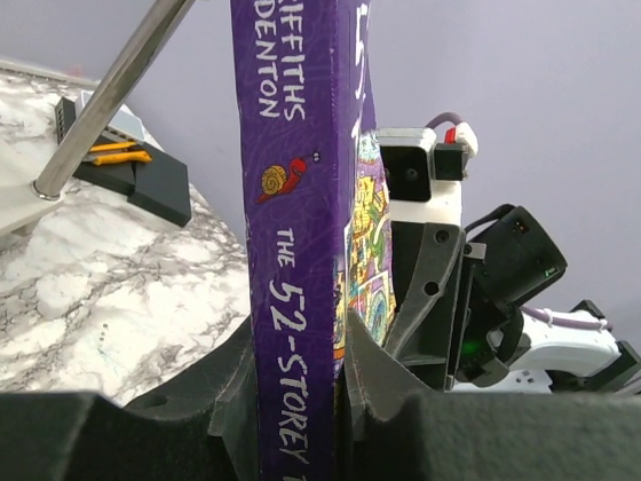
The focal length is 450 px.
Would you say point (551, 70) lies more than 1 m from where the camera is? No
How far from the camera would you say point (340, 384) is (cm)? Its depth is about 9.3 cm.
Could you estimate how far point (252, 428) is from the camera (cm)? Around 7.8 cm.
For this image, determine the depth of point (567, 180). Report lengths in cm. Its depth is about 68.6 cm.
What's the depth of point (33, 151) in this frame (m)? Around 0.620 m.
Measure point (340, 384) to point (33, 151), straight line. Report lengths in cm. Looks like 67.7 cm.
